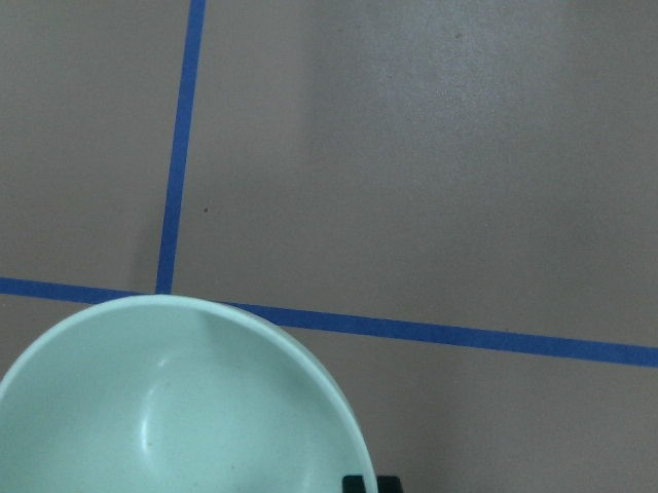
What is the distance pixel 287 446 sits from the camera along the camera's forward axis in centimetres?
18.6

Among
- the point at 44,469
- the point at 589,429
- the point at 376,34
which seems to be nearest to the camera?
the point at 44,469

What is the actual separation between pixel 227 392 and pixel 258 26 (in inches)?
8.32

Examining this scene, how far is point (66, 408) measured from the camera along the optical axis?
0.177 m

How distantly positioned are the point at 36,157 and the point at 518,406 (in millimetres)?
319

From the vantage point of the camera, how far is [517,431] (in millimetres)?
248

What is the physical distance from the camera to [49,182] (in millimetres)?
294

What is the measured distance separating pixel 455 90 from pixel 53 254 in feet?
0.847

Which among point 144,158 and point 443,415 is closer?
point 443,415

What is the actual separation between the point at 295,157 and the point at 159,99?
9.3cm

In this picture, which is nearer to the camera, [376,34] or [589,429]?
[589,429]

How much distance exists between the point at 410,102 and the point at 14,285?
26.4 centimetres

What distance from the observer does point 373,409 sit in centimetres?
25.8

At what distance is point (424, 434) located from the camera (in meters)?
0.254

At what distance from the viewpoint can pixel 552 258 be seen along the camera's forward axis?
25.2cm

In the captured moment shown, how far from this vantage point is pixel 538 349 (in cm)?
25.0

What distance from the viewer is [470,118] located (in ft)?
0.861

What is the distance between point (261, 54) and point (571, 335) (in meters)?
0.234

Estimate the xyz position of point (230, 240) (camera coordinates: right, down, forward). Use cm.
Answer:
(-5.7, -0.2, 27.7)

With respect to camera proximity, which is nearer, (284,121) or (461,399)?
(461,399)

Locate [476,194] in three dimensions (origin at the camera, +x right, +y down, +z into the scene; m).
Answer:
(0.081, -0.028, 0.260)

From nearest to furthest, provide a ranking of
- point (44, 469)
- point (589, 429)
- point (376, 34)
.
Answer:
point (44, 469) < point (589, 429) < point (376, 34)

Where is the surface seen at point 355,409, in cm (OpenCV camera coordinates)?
(1.4, 9.0, 25.9)
